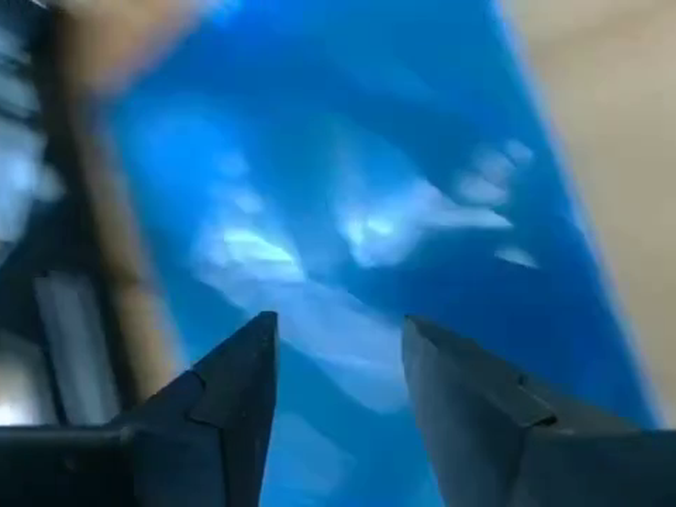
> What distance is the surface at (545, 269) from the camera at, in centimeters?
Somewhere near 12.0 cm.
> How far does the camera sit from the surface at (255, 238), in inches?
About 6.5 in from the camera.
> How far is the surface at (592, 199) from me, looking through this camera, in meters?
I'd say 0.113 m.
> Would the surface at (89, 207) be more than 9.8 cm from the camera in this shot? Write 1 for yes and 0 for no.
1
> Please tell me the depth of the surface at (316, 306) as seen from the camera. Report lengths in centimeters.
The surface at (316, 306) sits about 15.6 cm away.
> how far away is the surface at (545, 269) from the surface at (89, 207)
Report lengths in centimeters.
It's about 18.1 cm.
